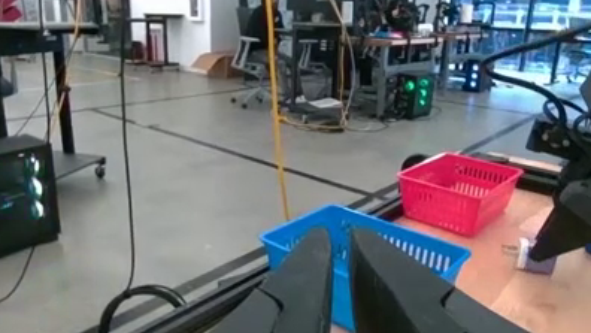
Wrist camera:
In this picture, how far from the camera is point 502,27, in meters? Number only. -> 5.06
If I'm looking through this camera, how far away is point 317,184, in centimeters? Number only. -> 288
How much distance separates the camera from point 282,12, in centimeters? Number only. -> 412
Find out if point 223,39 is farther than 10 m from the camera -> no
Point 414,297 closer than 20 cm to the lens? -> yes
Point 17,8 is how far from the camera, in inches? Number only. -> 105
